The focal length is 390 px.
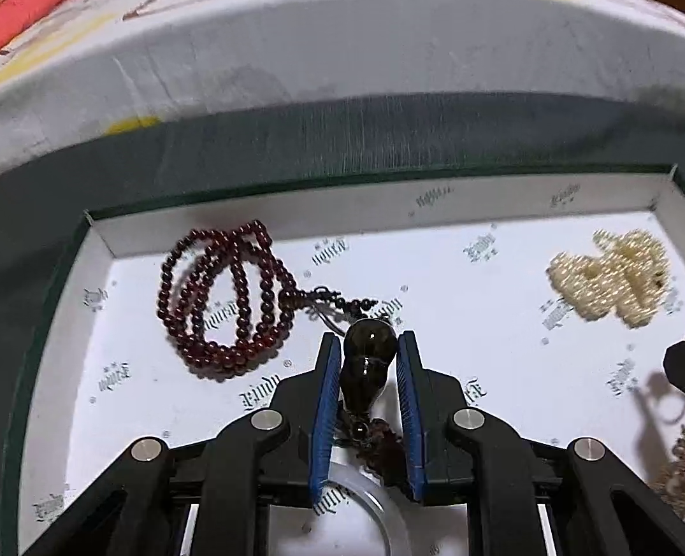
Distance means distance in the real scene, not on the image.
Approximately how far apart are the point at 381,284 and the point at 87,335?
14.6cm

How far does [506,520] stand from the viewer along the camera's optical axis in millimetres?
50

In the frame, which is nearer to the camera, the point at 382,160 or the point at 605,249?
the point at 605,249

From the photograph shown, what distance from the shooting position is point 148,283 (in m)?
0.183

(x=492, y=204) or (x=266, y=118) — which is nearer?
(x=492, y=204)

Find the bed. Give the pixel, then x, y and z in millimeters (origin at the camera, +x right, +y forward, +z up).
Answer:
[369,27], at (19, 274, 204)

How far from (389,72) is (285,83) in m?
0.090

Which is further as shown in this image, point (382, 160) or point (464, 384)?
point (382, 160)

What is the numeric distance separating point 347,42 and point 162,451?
0.316 meters

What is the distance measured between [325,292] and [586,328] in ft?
0.380

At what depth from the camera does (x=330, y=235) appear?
18.9cm

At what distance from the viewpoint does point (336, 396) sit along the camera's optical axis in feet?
0.342

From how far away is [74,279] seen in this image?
0.522 feet

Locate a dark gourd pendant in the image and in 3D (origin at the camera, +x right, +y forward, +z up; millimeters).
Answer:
(365, 362), at (7, 114, -25)

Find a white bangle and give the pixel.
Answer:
[394,537]

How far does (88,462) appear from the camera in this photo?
0.423 ft

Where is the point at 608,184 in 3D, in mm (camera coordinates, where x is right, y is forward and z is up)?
(141, 170, 48)

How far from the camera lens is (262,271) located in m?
0.174

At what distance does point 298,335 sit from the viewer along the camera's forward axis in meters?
0.160

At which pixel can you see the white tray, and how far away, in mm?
(70, 346), 150 mm

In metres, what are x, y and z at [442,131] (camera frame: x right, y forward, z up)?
(0.070, 0.257, 0.103)
